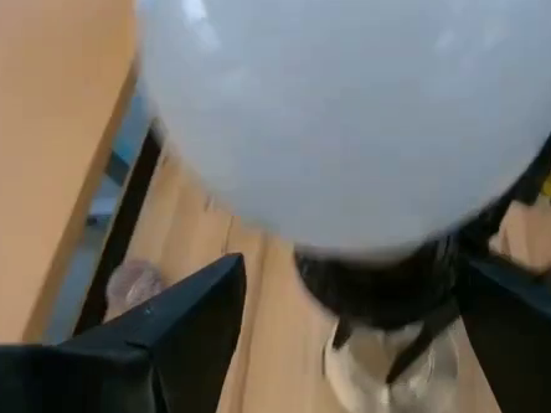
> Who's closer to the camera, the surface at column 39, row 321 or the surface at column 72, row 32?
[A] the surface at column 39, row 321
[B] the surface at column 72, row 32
A
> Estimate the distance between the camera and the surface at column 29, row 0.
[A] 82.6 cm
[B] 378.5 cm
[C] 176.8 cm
A
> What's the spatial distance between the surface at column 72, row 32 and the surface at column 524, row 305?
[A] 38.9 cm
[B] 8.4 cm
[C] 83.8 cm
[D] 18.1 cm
C
